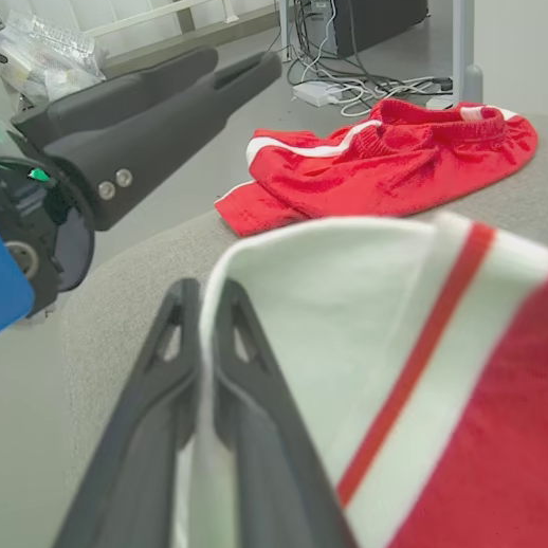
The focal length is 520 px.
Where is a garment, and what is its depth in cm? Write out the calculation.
Position in the image: (418, 157)
Edge pixels: (251, 176), (537, 139)
Apparent size = √((537 − 251)² + (176 − 139)²) = 288 px
Actual size ≈ 23.1 cm
Distance from the camera = focal length × actual size / apparent size = 520 × 23.1 / 288 = 41.7 cm
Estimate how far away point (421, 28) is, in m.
2.092
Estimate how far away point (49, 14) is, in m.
2.730
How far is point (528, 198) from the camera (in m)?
0.344
